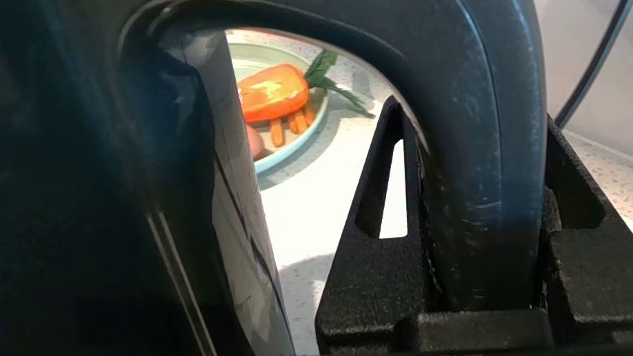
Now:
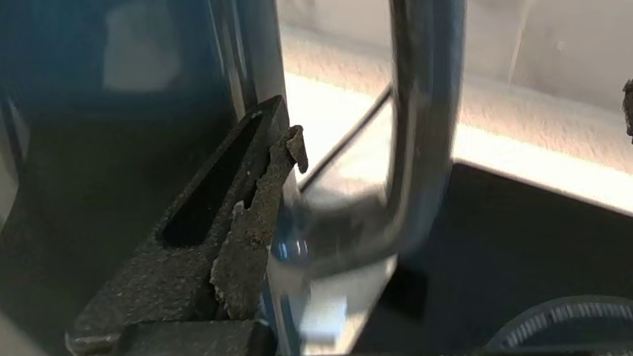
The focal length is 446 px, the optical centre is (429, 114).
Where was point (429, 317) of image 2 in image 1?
out of view
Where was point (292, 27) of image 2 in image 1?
hidden
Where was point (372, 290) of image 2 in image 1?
out of view
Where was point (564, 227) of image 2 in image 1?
out of view
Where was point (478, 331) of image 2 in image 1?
out of view
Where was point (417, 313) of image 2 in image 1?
out of view
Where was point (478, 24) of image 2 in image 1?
out of view
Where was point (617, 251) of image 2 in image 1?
out of view
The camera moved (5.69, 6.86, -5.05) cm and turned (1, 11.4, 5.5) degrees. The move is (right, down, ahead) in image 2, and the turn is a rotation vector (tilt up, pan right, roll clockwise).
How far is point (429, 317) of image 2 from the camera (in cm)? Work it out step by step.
Same point in image 1: out of view, so can't triangulate
Depth by eye ≈ 25.8 cm
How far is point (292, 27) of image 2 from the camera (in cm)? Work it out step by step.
Same point in image 1: hidden, so can't triangulate
Depth by eye ≈ 43.4 cm
